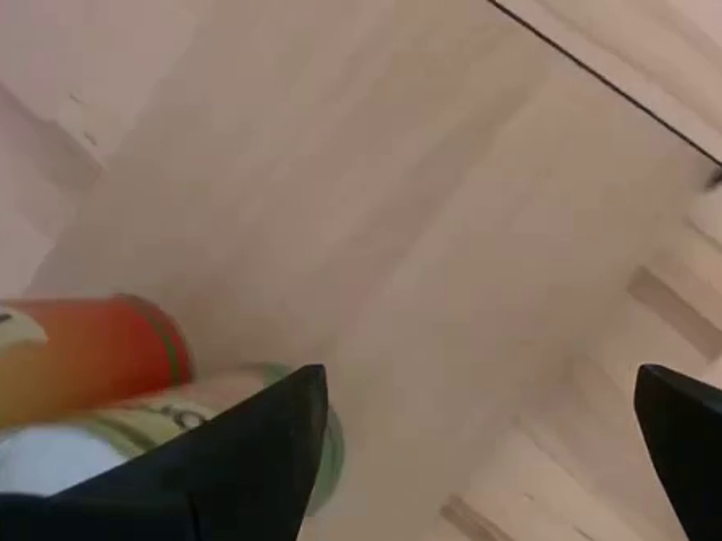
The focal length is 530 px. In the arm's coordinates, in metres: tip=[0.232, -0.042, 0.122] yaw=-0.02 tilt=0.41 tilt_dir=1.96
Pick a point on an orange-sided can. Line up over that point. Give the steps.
Orange-sided can: at (33, 360)
Going straight down, the gripper lands at: (509, 347)
Error right in the image ≈ -0.140 m
Error up in the image ≈ -0.001 m
Image right, in the arm's axes = (cos(yaw), sin(yaw)) = (cos(-0.02), sin(-0.02)) = (1.000, -0.020)
Image up, in the arm's axes = (-sin(yaw), cos(yaw)) = (0.020, 1.000)
Move = error right * image right + error up * image up = -0.140 * (1.000, -0.020) + (-0.001) * (0.020, 1.000) = (-0.140, 0.002) m
Target = tip + move = (0.232, -0.042) + (-0.140, 0.002) = (0.092, -0.040) m
Distance to move = sqrt((-0.140)^2 + 0.002^2) = 0.140 m
Already lined up (within 0.02 m)? 0.140 >= 0.02, so no
